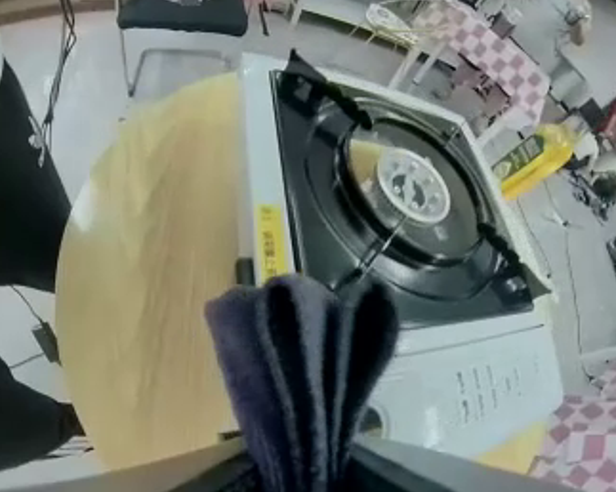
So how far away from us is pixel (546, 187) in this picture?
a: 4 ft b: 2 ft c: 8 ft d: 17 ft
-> c
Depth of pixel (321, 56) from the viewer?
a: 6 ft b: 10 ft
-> a
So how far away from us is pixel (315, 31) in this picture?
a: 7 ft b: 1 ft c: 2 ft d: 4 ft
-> a
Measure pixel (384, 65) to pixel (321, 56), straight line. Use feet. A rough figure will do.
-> 2 ft
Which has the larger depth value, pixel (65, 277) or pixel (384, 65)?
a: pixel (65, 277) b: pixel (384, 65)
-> b
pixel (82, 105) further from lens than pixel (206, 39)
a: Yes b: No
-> b
